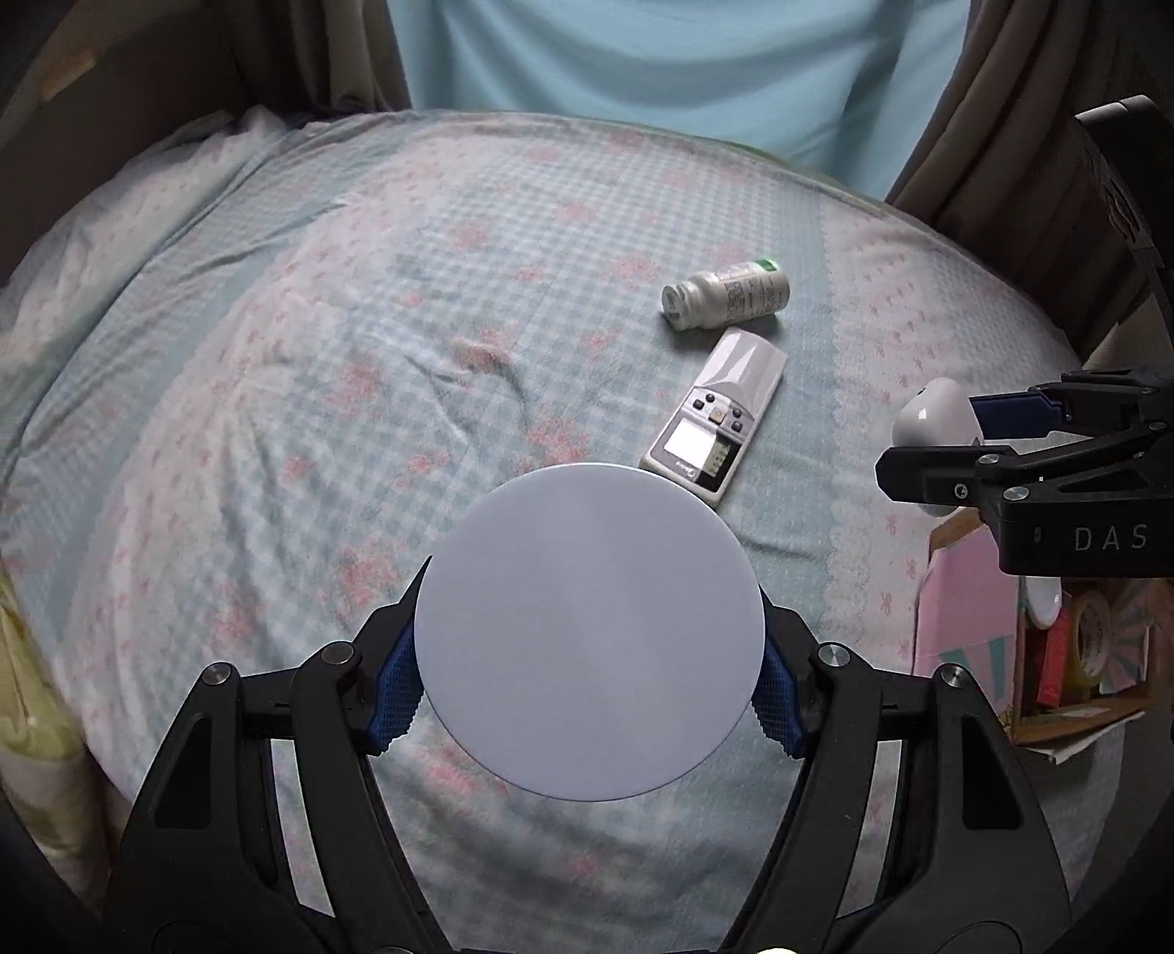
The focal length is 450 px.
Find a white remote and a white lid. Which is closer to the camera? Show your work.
White remote: pixel (698, 448), depth ≈ 29.0 cm
White lid: pixel (588, 610), depth ≈ 7.9 cm
Compare the depths: 7.9 < 29.0
Closer: white lid
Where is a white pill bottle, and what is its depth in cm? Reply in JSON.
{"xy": [752, 289], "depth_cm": 33.6}
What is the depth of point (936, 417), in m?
0.125
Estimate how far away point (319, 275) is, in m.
0.381
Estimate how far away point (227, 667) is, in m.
0.063
